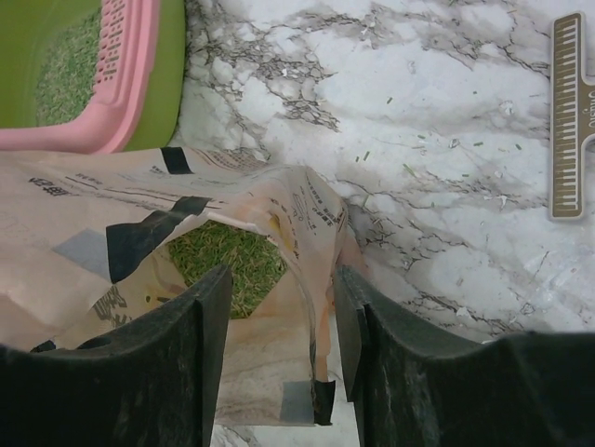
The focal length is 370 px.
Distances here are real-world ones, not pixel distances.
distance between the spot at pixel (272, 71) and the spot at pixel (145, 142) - 15.6 cm
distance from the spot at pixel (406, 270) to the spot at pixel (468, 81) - 16.2 cm
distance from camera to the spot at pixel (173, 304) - 10.0 cm
